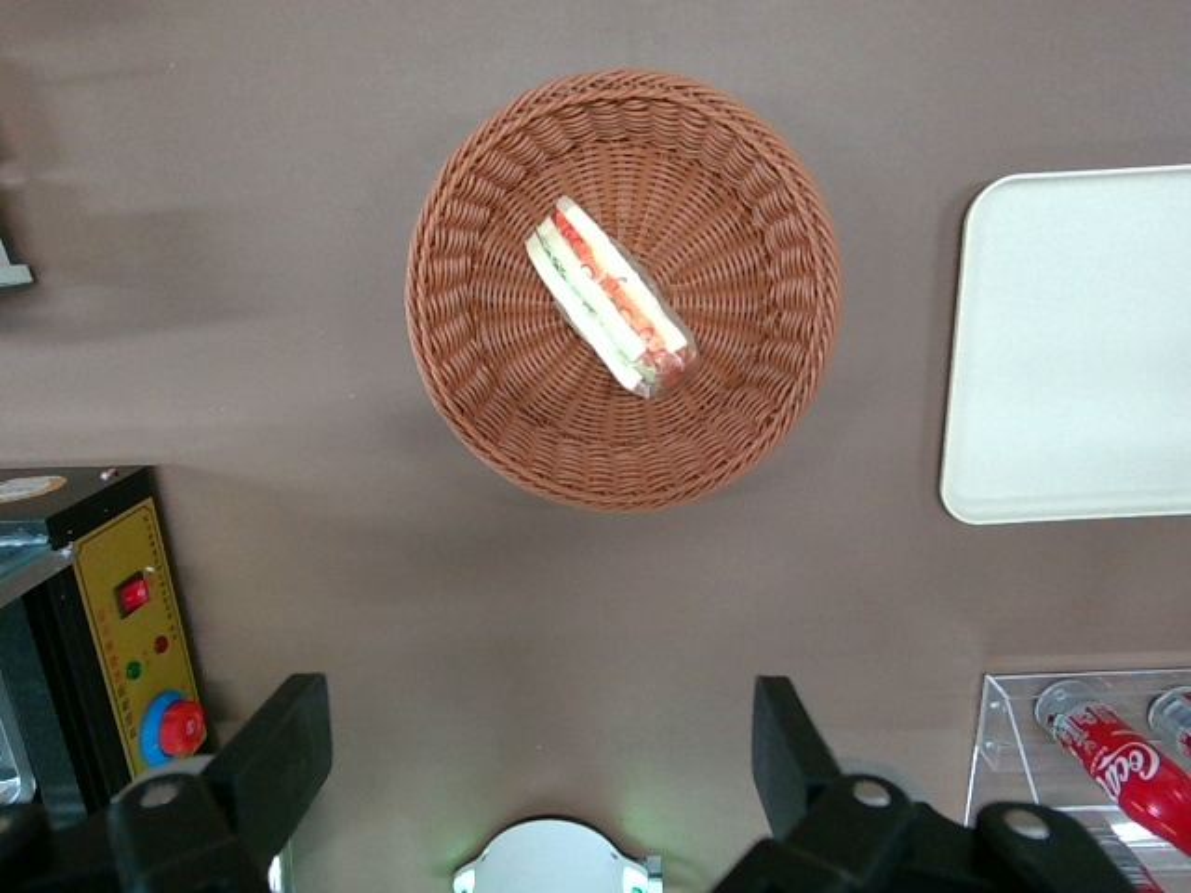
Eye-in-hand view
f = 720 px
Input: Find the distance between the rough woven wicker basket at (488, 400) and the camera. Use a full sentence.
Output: The z-distance from the camera to the rough woven wicker basket at (488, 400) is 21.3 in.
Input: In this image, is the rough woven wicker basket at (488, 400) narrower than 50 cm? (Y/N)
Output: Y
